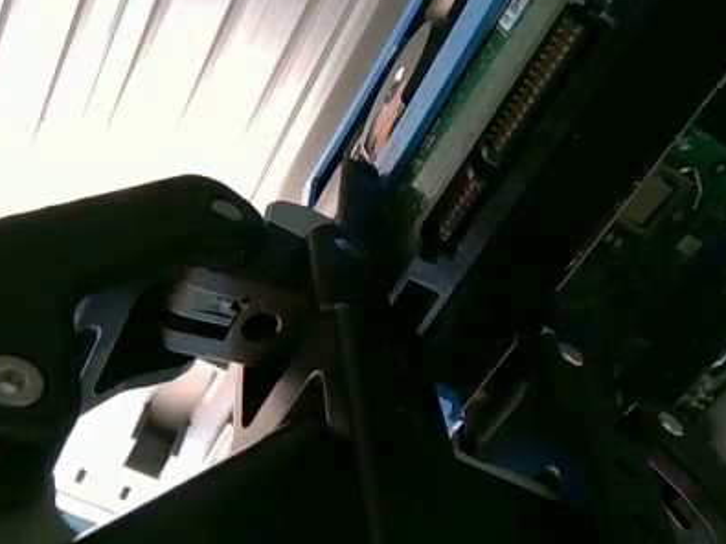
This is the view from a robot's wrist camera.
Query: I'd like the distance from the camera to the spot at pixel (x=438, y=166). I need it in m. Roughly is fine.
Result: Estimated at 0.14 metres.
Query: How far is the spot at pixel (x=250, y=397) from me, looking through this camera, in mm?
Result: The camera is 111 millimetres from the spot at pixel (x=250, y=397).
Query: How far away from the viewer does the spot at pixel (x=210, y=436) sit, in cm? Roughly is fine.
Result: Roughly 58 centimetres from the viewpoint.
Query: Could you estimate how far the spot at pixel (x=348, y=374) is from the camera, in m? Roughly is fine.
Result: Somewhere near 0.09 metres.
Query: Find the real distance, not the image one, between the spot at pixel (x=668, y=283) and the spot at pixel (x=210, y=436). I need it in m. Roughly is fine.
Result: Around 0.36 metres, point to point.
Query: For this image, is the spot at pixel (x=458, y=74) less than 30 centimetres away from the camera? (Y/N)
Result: Y
